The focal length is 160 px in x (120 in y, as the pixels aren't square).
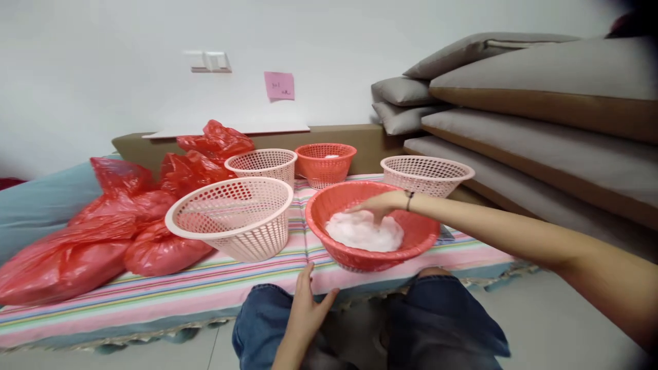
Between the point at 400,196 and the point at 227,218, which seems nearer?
the point at 400,196

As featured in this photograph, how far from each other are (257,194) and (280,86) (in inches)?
30.37

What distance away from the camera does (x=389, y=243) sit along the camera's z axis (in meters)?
0.426

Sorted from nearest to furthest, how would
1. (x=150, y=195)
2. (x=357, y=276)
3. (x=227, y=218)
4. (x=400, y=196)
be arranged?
(x=400, y=196) → (x=357, y=276) → (x=227, y=218) → (x=150, y=195)

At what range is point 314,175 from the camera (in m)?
0.790

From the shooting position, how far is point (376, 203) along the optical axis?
325 millimetres

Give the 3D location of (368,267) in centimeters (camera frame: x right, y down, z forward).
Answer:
(10.7, 25.1, 38.0)

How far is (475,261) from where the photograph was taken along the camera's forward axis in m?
0.526

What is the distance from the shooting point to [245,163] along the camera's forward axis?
769mm

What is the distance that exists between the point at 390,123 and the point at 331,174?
1.499 feet

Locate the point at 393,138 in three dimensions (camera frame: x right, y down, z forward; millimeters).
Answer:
(444, -388, 1022)

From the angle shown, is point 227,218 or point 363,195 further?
point 227,218

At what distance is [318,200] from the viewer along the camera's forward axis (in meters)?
0.449

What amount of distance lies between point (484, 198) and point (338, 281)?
655 mm

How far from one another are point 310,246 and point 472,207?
52.1cm

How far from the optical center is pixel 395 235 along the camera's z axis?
17.68 inches

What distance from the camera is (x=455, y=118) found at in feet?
1.960

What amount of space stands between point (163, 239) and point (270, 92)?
3.078ft

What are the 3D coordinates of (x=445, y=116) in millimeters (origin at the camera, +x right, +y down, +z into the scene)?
(475, -357, 637)

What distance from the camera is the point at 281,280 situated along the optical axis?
0.487 metres

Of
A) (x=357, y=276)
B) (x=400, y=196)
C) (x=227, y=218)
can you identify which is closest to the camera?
(x=400, y=196)

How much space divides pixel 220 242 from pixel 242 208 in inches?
6.00
